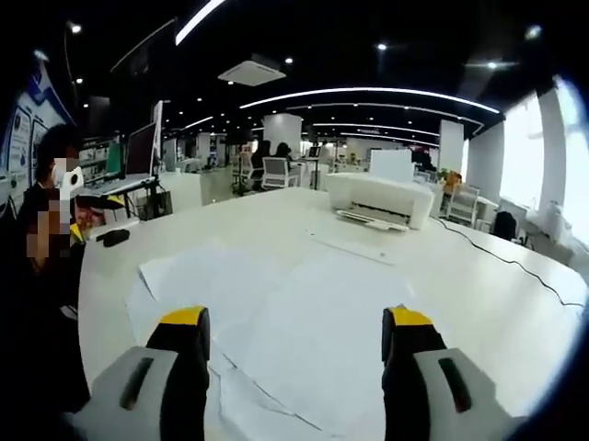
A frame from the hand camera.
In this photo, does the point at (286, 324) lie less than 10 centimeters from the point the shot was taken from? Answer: No.
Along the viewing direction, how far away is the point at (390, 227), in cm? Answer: 61.5 centimeters.
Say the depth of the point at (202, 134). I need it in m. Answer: 4.644 meters.
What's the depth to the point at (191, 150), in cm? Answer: 479.4 centimeters.
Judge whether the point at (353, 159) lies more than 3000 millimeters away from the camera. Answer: Yes.
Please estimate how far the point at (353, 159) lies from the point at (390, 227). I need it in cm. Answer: 464.1 centimeters.
